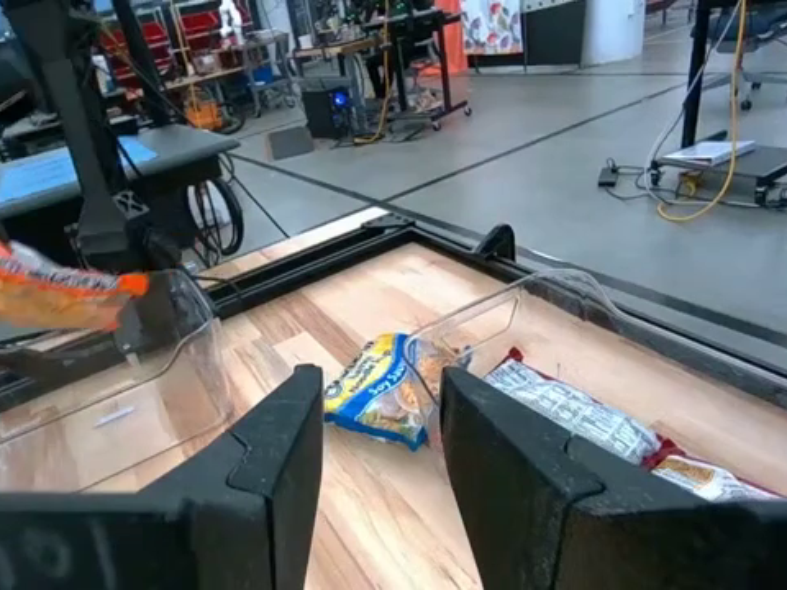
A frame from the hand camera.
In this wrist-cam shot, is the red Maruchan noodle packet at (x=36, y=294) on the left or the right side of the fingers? Going by the photo, left.
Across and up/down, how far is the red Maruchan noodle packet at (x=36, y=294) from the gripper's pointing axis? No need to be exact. Move the gripper 23 centimeters to the left and 7 centimeters down.
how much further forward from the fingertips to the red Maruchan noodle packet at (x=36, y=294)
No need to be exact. Estimated 26 centimeters.
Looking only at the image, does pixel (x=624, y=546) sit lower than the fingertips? Yes.
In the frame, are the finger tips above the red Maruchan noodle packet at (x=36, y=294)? No.
